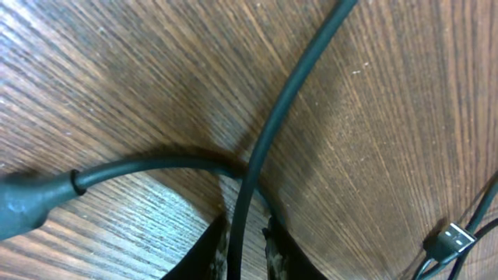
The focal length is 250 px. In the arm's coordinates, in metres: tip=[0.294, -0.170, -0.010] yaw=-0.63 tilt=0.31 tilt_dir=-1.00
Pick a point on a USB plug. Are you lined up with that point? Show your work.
USB plug: at (450, 239)
Spot straight below the gripper: (243, 220)
Offset right in the image ≈ 0.127 m
Offset up in the image ≈ -0.051 m
Image right, in the arm's axes = (cos(yaw), sin(yaw)) = (cos(-0.63), sin(-0.63)) = (0.808, -0.589)
Image up, in the arm's axes = (-sin(yaw), cos(yaw)) = (0.589, 0.808)
Move = offset right × image right + offset up × image up = 0.127 × (0.808, -0.589) + (-0.051) × (0.589, 0.808) = (0.073, -0.116) m
Goal = tip + move = (0.294, -0.170) + (0.073, -0.116) = (0.367, -0.286) m
Length of the move = √(0.073² + (-0.116)²) = 0.137 m
Lined up (within 0.02 m)? 0.137 ≥ 0.02, so no
